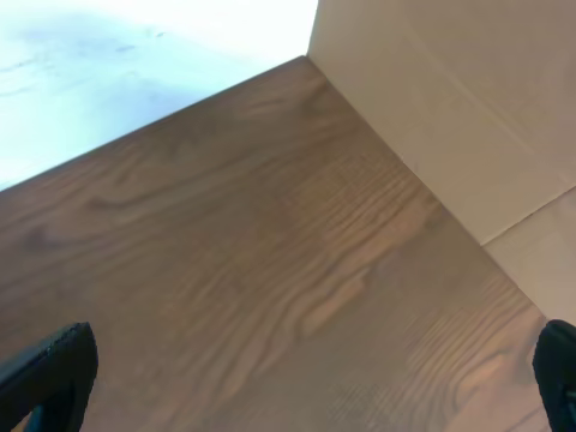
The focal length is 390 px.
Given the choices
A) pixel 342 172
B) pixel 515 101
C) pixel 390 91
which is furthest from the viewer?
pixel 342 172

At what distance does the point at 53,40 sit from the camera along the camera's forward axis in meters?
0.39

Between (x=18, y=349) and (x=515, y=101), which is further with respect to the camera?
(x=18, y=349)

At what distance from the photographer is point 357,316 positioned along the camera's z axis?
47.0 centimetres

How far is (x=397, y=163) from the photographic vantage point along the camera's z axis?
56.6 centimetres

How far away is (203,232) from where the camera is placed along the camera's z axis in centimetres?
49.7

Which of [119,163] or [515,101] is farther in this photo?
[119,163]

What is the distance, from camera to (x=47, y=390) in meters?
0.08

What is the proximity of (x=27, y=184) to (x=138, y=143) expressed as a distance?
0.450 feet

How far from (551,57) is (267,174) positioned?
0.35 m

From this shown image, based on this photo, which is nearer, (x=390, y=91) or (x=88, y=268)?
(x=88, y=268)

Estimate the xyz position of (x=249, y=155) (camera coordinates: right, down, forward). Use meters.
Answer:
(-0.053, -0.084, 0.548)

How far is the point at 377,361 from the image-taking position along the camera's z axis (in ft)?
1.48

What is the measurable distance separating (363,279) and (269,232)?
134mm

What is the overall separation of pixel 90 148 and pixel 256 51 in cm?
25.9

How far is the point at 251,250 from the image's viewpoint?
1.616ft

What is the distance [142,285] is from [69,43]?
0.856 ft

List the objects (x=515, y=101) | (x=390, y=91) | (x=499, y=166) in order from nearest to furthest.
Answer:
(x=515, y=101)
(x=499, y=166)
(x=390, y=91)

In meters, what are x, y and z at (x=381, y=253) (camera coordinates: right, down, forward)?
(0.124, 0.050, 0.506)

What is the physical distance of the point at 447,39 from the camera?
39.7 centimetres

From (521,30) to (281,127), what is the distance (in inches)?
12.97

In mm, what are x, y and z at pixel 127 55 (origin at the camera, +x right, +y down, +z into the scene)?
(-176, -178, 446)

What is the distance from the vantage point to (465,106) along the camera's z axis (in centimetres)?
42.1
